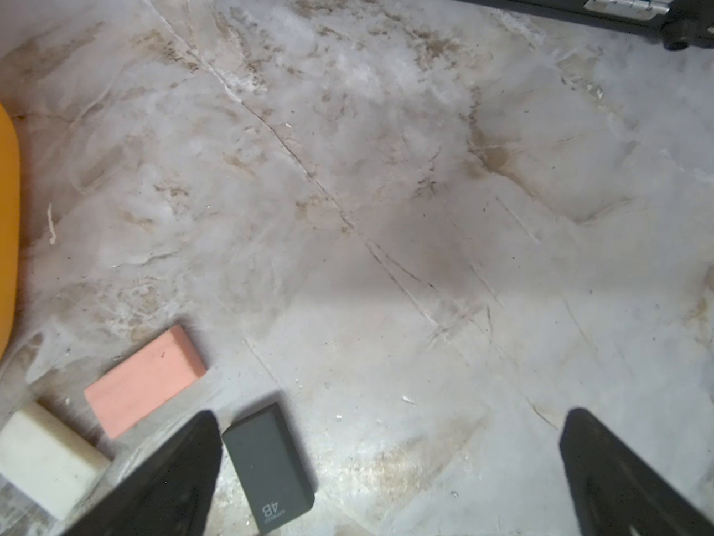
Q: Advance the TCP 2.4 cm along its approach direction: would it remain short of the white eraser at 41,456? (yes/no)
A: yes
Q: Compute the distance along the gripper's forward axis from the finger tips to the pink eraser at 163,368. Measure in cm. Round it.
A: Around 6 cm to go.
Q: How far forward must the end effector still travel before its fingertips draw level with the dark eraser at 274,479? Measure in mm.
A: Still 36 mm.
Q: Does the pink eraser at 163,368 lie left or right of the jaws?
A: Left, judging by the image.
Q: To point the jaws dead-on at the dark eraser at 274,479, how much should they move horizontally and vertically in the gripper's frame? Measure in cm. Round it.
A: To center the dark eraser at 274,479 on the tool axis, the gripper moves 5 cm left and 8 cm down.
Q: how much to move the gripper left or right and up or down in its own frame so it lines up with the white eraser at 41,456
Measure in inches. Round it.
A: You'd move 6 in left and 3 in down.
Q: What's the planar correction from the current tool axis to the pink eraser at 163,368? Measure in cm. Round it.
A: Move the gripper 10 cm left and 4 cm down.
